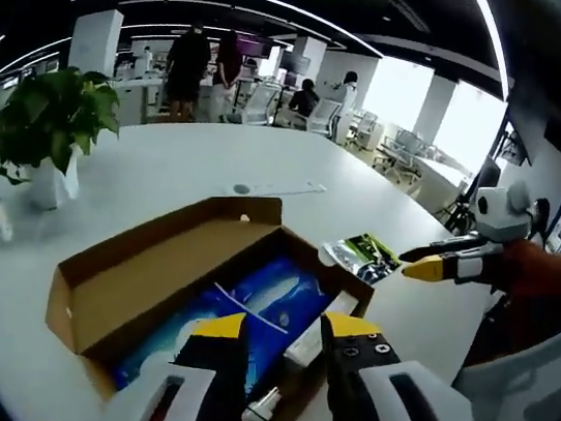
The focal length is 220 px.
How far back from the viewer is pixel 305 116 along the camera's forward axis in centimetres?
288.0

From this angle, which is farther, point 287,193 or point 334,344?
point 287,193

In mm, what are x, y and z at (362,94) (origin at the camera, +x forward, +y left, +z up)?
(4979, -2169, 3135)

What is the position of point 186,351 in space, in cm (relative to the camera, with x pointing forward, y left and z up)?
(6.9, 3.8, -5.6)

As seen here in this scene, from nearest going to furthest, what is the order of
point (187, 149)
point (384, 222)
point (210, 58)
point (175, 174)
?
point (175, 174) → point (384, 222) → point (187, 149) → point (210, 58)

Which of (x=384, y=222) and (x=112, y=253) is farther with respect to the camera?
(x=384, y=222)

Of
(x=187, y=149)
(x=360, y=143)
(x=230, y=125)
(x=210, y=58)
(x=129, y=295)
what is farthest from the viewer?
(x=360, y=143)

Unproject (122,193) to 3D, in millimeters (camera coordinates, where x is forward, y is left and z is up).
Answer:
(392, 350, 40)

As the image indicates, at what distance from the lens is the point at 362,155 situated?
4.20m

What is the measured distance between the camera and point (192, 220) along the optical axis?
0.34 metres

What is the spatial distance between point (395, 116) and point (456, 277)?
555.8 centimetres

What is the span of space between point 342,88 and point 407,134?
1.68 metres

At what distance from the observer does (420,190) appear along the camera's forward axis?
83.69 inches

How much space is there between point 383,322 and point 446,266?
16.8 cm

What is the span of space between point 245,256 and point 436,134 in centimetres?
533.4

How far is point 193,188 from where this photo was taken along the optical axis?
0.47 m

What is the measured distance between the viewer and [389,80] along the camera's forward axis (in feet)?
14.36

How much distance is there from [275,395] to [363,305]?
0.15m

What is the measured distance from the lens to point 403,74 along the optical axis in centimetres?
407.3

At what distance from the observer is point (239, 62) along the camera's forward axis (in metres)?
2.34

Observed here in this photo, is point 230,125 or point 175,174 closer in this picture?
point 175,174

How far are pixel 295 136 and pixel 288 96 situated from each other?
10.087 feet

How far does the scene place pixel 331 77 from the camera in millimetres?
5628
